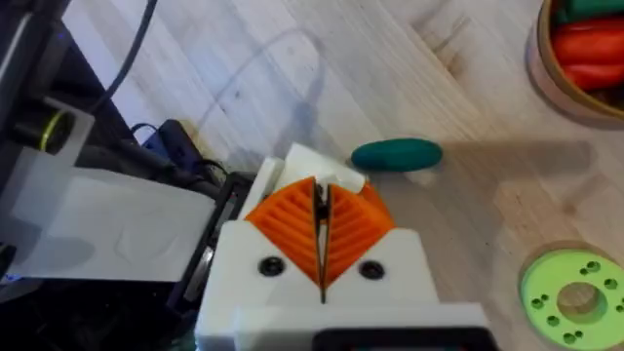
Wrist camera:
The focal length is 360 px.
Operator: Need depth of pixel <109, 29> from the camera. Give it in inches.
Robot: 19.6 in.
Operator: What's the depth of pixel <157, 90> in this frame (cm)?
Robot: That's 47.4 cm.
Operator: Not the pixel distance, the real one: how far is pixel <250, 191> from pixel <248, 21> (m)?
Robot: 0.283 m
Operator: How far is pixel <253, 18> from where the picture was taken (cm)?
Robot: It's roughly 42.5 cm from the lens.
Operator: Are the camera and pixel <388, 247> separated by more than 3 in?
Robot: yes
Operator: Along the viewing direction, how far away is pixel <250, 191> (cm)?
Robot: Around 22.3 cm.
